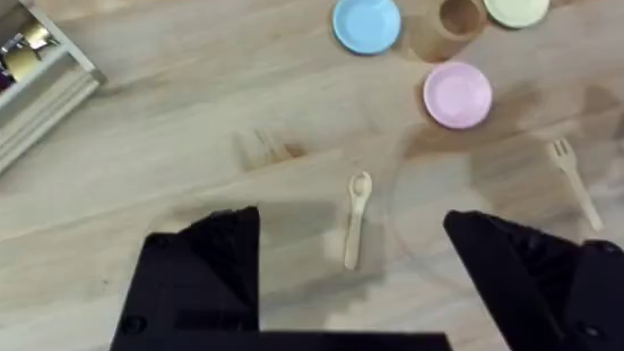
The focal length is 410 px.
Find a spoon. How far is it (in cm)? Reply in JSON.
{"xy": [360, 185], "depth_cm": 46.8}
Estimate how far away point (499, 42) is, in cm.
49.4
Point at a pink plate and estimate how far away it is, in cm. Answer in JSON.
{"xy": [458, 88], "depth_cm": 47.9}
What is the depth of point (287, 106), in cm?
47.6
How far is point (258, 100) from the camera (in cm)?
47.6
